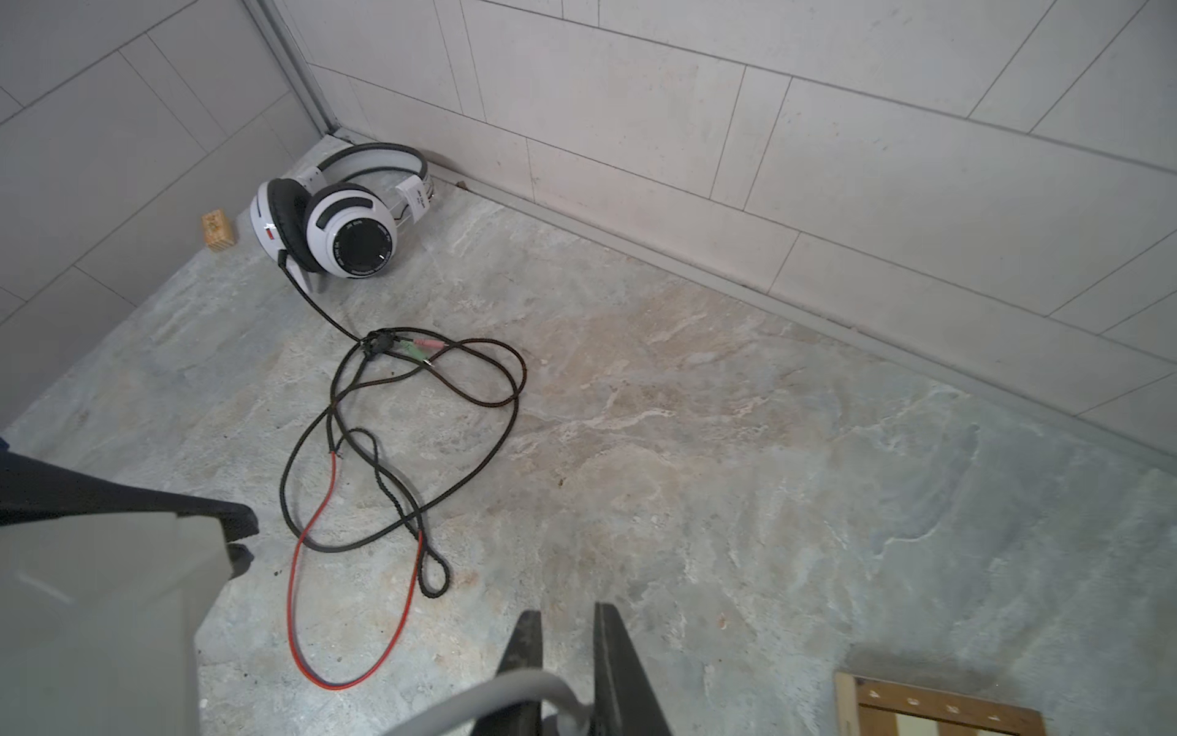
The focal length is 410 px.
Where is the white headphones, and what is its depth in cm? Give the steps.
Location: (320, 218)
Edges: (266, 250), (428, 183)
Size in pixels = √((428 - 266)² + (250 - 183)²) = 175 px
True size ≈ 19.9 cm
Depth = focal length × true size / size in pixels = 410 × 19.9 / 175 = 46.6 cm
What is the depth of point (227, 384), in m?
0.479
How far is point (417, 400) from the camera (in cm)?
45.3
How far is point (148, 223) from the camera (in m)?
0.563
